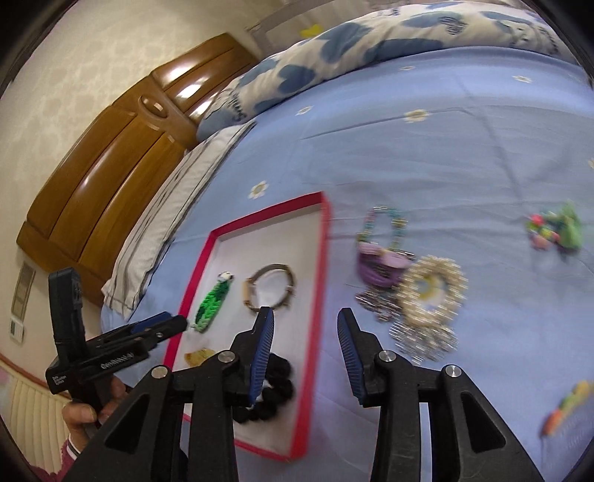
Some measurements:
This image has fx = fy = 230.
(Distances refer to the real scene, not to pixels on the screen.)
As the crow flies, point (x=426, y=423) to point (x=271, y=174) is 45 cm.
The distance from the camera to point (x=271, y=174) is 43 cm.
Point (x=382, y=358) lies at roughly 7 cm from the camera.
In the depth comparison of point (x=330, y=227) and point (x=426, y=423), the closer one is point (x=426, y=423).
